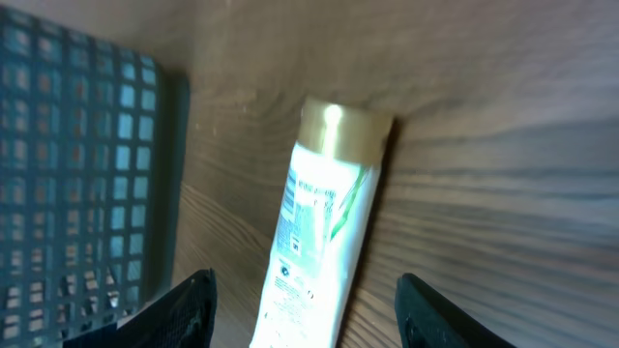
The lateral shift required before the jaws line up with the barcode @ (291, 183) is 9 mm to the left.
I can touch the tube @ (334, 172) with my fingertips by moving 14 mm to the right, 4 mm up and 76 mm forward.
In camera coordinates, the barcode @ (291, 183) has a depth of 183 mm.
